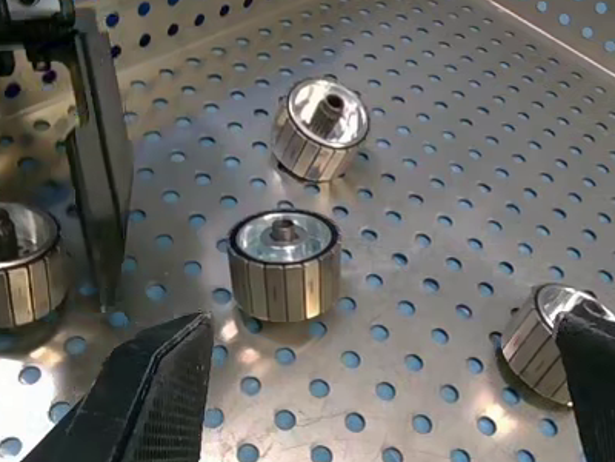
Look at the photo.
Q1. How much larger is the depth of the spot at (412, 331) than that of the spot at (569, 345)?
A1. 4.2in

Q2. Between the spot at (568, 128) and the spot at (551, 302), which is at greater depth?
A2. The spot at (568, 128)

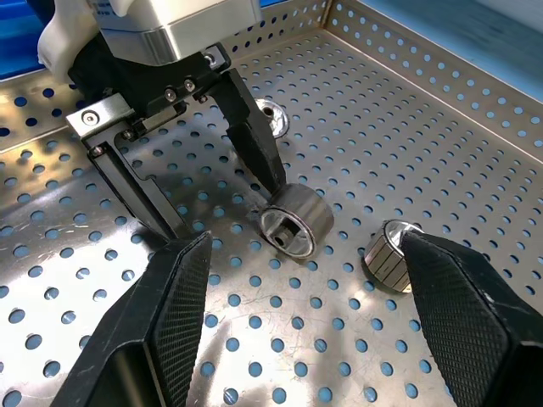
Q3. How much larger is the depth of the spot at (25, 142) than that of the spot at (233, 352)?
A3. 1.7in

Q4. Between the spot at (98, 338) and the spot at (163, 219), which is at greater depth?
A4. The spot at (163, 219)

